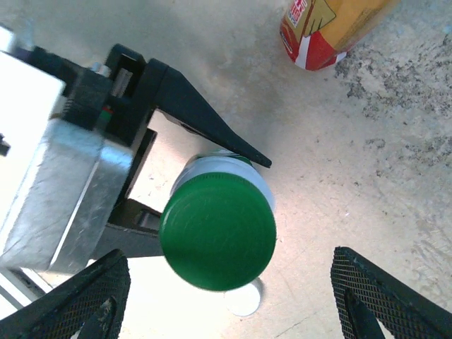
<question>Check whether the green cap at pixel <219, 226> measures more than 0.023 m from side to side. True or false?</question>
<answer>True</answer>
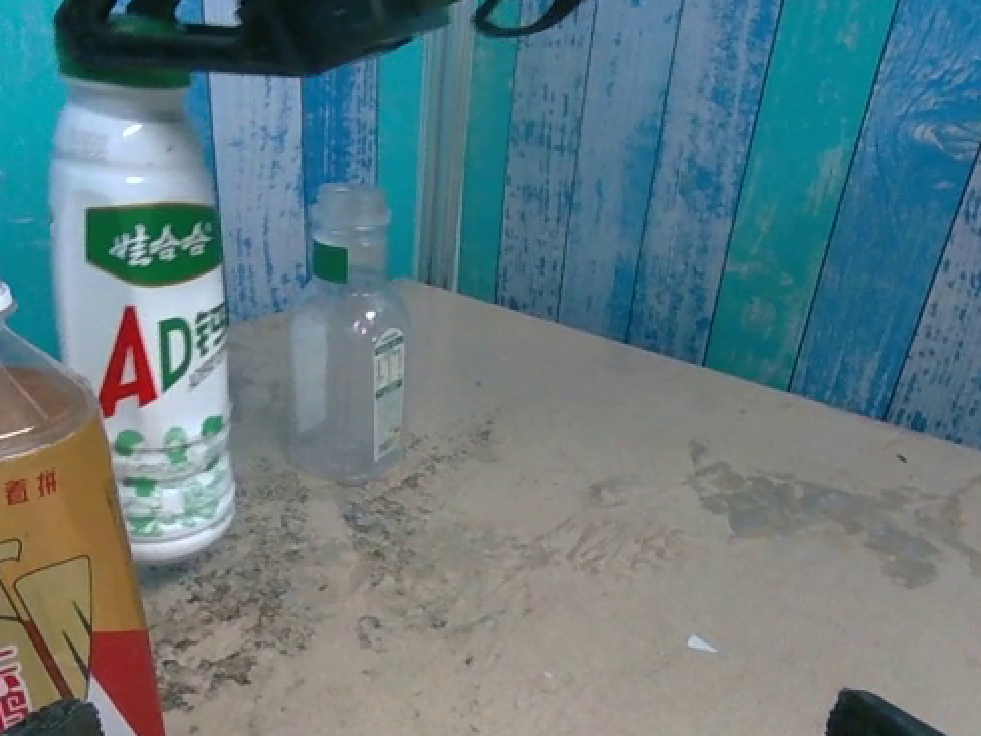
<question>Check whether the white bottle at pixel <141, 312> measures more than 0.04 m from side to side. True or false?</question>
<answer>True</answer>
